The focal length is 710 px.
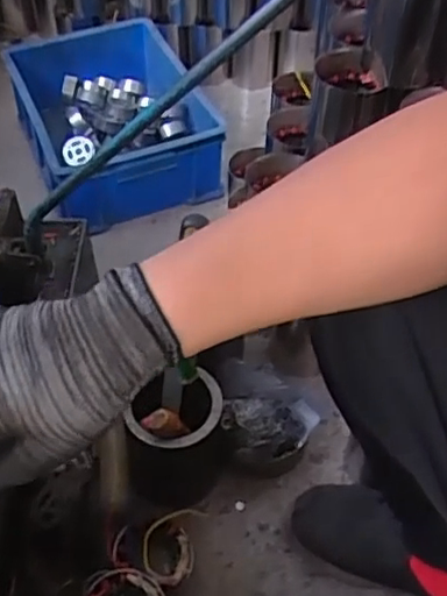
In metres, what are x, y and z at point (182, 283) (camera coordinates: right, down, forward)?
(-0.023, -0.008, 0.394)

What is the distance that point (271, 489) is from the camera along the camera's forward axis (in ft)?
2.963

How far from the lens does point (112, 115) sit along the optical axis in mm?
1199

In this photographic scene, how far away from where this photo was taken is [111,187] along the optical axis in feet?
3.743

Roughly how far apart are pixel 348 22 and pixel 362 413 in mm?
571

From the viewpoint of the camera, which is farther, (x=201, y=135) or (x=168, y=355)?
(x=201, y=135)

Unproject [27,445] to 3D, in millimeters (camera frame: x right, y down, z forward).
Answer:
(-110, 83, 395)

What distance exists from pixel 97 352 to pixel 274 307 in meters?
0.106

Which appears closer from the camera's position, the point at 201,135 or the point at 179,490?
the point at 179,490

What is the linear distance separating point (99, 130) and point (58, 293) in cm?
49.1

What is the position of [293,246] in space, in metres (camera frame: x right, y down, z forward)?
(0.039, -0.029, 0.399)

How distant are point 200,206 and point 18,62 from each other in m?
0.504

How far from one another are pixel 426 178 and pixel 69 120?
91.4 centimetres

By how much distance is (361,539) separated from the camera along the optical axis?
77.1cm

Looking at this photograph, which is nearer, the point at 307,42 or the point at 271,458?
the point at 271,458

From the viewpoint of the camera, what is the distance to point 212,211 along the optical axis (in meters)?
1.266

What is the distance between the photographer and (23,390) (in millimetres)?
377

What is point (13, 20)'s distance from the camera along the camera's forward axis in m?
1.673

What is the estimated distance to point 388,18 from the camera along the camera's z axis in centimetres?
79.1

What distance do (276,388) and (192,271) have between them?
20.72 inches

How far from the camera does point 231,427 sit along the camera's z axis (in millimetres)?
884

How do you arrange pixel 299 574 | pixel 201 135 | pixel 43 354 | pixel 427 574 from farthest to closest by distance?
pixel 201 135, pixel 299 574, pixel 427 574, pixel 43 354

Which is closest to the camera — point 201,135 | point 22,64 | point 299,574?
point 299,574
